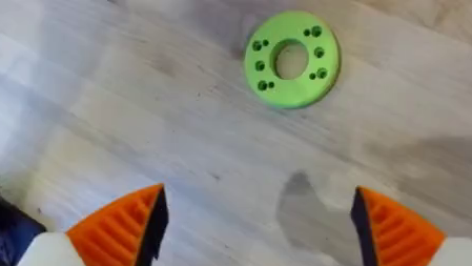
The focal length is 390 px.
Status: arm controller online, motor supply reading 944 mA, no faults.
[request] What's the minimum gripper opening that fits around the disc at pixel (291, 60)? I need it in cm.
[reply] 8.7 cm
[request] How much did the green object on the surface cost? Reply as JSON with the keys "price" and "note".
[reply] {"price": null, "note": "The price can't be told from the photo."}
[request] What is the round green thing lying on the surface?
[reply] It's a thick ring-shaped disc with a big hole in the middle and several smaller holes around it.
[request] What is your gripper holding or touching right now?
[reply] Nothing; it's empty.
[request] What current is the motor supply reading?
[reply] 944 mA
